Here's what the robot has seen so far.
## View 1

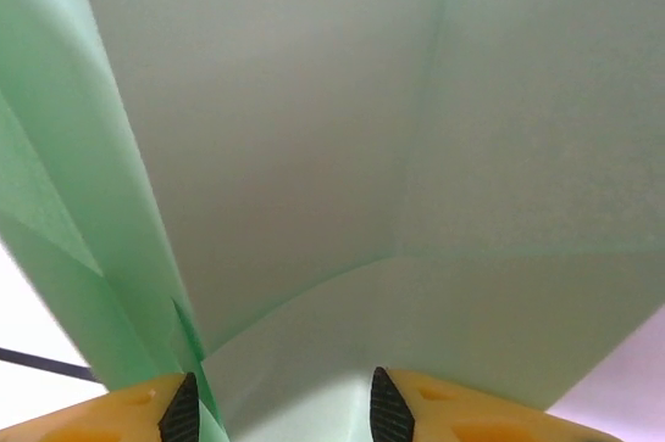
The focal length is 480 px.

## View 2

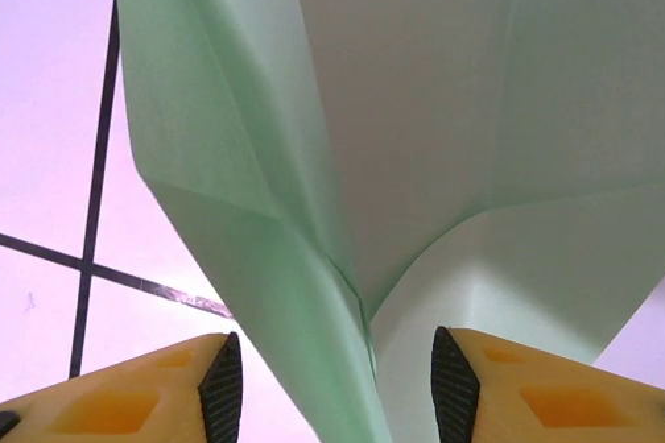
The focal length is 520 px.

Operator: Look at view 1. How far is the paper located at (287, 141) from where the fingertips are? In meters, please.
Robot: 0.052 m
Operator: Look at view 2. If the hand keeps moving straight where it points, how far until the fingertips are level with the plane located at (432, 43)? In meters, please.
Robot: 0.058 m
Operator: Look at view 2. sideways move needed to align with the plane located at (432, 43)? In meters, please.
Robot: right by 0.023 m
